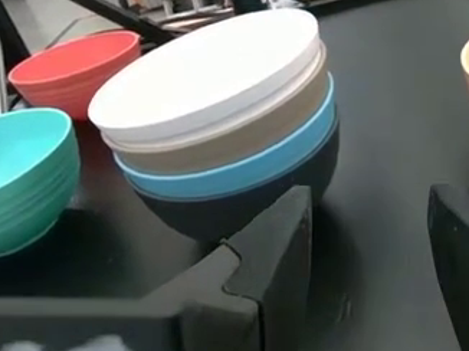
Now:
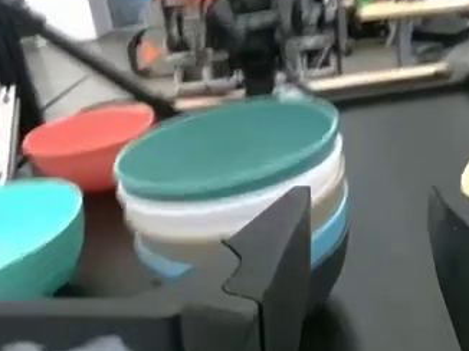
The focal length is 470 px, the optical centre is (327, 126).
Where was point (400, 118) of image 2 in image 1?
[396, 14]
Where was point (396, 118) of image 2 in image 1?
[391, 15]
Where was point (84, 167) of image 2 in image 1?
[73, 93]
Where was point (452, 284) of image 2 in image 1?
on the gripper
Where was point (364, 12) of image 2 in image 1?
out of view
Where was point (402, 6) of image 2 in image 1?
out of view
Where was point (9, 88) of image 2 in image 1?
out of view
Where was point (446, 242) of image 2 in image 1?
on the gripper
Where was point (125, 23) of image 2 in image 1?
out of view
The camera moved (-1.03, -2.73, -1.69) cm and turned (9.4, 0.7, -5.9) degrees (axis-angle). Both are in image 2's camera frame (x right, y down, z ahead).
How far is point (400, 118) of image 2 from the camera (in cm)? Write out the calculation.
Same point in image 1: (396, 14)
Lens distortion: small
Corrected for the turn = (396, 14) rotated by (-9.4, -0.7, 5.9) degrees = (396, 100)
Disparity in y = 100 - 118 = -18 px
Pixels from centre = 100 - 126 = -26 px
Depth = (focal length * move down - pixels from centre * move ahead) / disparity = (470 * (-2.73) - (-26) * (-1.69)) / (-18) = (-1283.1 - 43.94) / (-18) = -1327.04 / (-18) = 73.7 cm
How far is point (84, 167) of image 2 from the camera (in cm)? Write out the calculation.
Same point in image 1: (73, 93)
Lens distortion: small
Corrected for the turn = (73, 93) rotated by (-9.4, -0.7, 5.9) degrees = (67, 144)
Disparity in y = 144 - 167 = -23 px
Pixels from centre = 144 - 126 = 18 px
Depth = (focal length * move down - pixels from centre * move ahead) / disparity = (470 * (-2.73) - 18 * (-1.69)) / (-23) = (-1283.1 - (-30.42)) / (-23) = -1252.68 / (-23) = 54.5 cm
